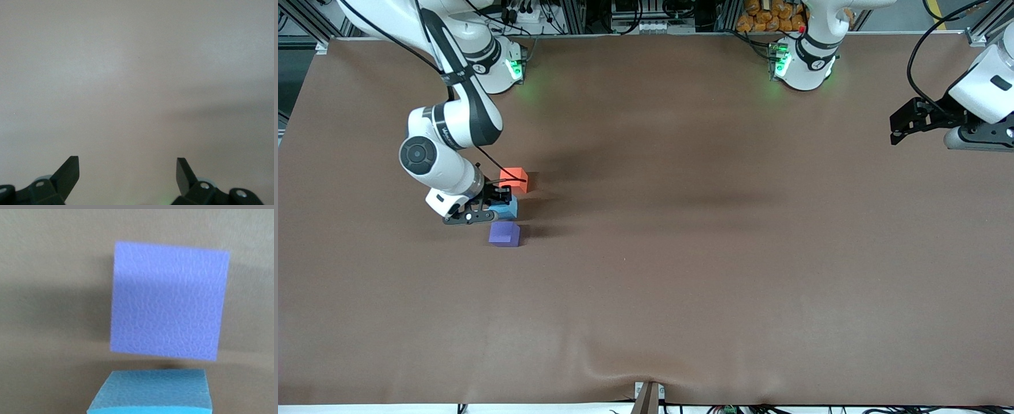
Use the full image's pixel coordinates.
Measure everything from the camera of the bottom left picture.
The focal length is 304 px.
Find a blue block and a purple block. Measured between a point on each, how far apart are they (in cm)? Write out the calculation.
Blue block: pixel (151, 410), depth ~ 14.7 cm
Purple block: pixel (169, 302), depth ~ 15.8 cm
Gap across the image ~ 5.5 cm
Depth gap = 15.8 - 14.7 = 1.1 cm
Straight-line distance = sqrt(gap across the image**2 + depth gap**2) = sqrt(5.5**2 + 1.1**2) = 5.6 cm
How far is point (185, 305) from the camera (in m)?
0.158
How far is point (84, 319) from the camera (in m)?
0.220
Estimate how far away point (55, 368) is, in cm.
22.9
